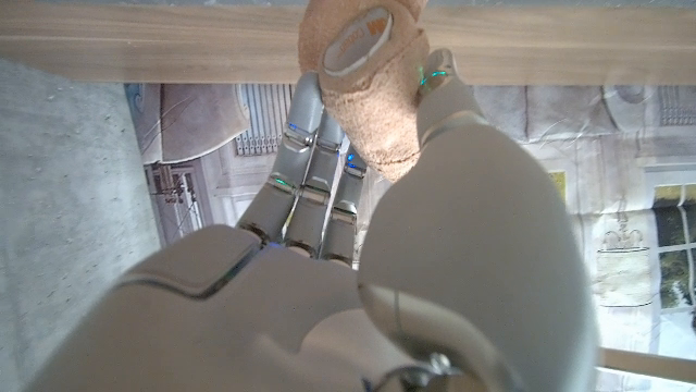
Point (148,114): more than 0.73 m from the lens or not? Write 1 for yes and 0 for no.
0
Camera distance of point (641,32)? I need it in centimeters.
about 30.0 cm
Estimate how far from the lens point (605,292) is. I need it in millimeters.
about 505 mm
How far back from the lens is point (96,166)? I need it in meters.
about 0.499 m
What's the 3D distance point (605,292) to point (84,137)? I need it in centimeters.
about 109.5 cm
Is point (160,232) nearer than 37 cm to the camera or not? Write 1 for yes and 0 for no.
0
